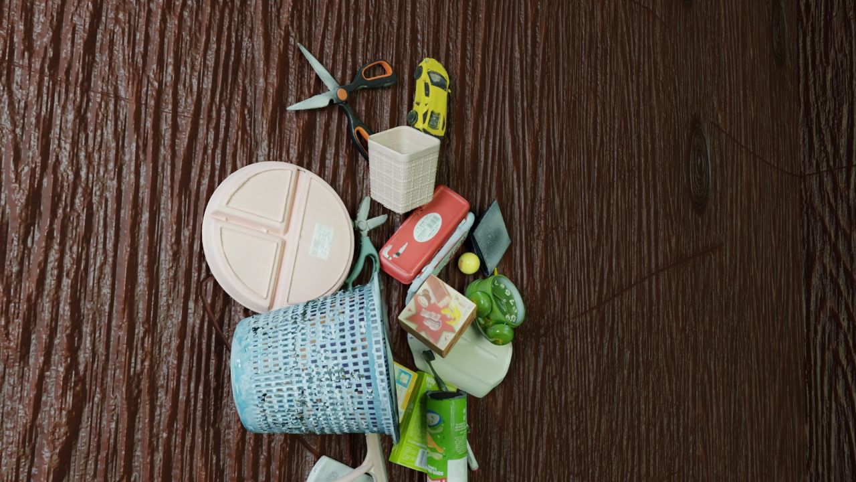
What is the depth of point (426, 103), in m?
1.08
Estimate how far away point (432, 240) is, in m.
1.02
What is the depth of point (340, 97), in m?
0.98
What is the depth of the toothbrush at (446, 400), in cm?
107.1
